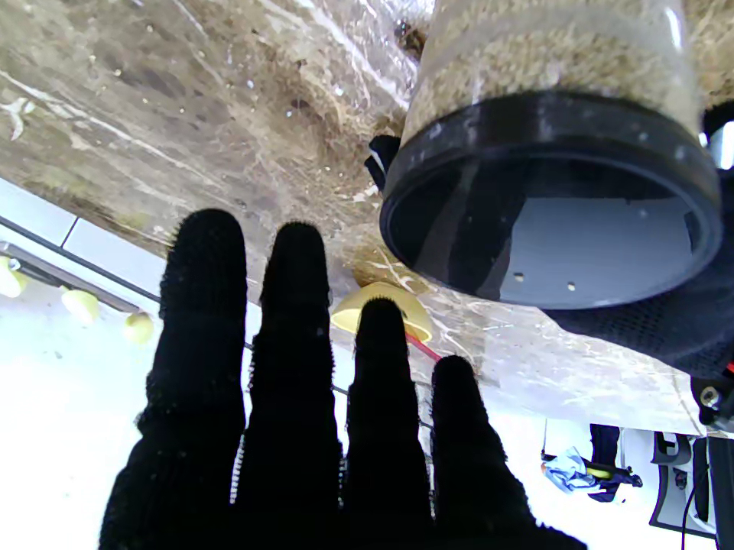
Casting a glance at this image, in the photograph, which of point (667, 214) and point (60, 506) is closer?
point (667, 214)

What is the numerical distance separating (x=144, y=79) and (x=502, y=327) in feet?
1.215

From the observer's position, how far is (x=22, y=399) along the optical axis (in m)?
0.462

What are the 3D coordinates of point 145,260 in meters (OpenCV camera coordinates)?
(-0.311, -0.021, 0.603)

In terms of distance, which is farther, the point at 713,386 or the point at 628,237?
the point at 713,386

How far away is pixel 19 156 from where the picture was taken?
0.355 meters

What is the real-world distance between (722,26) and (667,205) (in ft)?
0.308

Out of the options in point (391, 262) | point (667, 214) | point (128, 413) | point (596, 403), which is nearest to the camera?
point (667, 214)

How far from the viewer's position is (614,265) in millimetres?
112

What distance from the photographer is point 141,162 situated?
0.313 m

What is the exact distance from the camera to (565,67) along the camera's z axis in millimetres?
89

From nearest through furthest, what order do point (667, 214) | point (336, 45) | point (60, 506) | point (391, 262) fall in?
point (667, 214), point (336, 45), point (391, 262), point (60, 506)

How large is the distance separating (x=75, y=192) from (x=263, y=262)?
0.588 ft

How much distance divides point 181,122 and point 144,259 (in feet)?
1.331

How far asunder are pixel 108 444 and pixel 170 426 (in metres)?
0.549

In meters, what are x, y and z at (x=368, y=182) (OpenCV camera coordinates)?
(0.001, -0.058, 0.263)

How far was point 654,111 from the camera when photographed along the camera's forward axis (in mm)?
86

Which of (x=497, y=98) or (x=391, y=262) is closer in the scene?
(x=497, y=98)

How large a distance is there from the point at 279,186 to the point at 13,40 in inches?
6.24

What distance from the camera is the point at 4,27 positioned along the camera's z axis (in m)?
0.221

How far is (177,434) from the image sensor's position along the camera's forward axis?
0.082 m

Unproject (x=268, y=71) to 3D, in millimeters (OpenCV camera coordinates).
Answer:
(-47, -98, 201)

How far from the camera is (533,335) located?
43.7 cm
